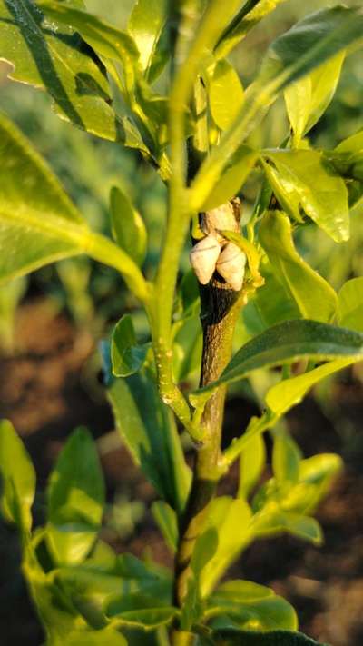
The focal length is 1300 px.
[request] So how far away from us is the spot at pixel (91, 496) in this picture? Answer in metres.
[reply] That's 0.390 m.
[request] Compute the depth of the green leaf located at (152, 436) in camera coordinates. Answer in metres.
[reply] Roughly 0.390 m from the viewpoint.
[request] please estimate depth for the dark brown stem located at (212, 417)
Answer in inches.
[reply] I'd say 12.2 in.
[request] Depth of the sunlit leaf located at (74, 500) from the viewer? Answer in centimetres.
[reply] Around 38.9 cm.
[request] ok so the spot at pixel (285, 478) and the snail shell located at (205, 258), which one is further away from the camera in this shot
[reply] The spot at pixel (285, 478) is further.
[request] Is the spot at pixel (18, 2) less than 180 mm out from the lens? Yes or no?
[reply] No.
